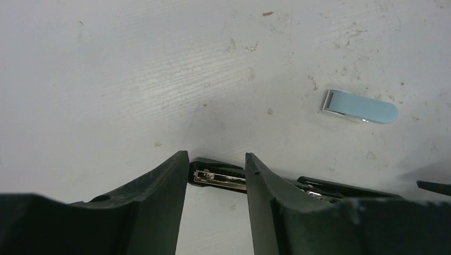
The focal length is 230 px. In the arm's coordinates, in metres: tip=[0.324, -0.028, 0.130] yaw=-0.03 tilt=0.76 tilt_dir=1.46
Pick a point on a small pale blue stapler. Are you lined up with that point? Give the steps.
Small pale blue stapler: pixel (360, 108)
Spot straight below the gripper: (212, 131)
Error right in the image ≈ 0.153 m
Error up in the image ≈ 0.030 m
Image right, in the arm's axes = (cos(yaw), sin(yaw)) = (cos(-0.03), sin(-0.03)) = (1.000, -0.030)
Image up, in the arm's axes = (-sin(yaw), cos(yaw)) = (0.030, 1.000)
Move = error right * image right + error up * image up = 0.153 * (1.000, -0.030) + 0.030 * (0.030, 1.000) = (0.154, 0.025) m
Target = tip + move = (0.324, -0.028) + (0.154, 0.025) = (0.478, -0.003) m
Distance to move = sqrt(0.154^2 + 0.025^2) = 0.156 m
Lined up (within 0.02 m)? 0.156 >= 0.02, so no
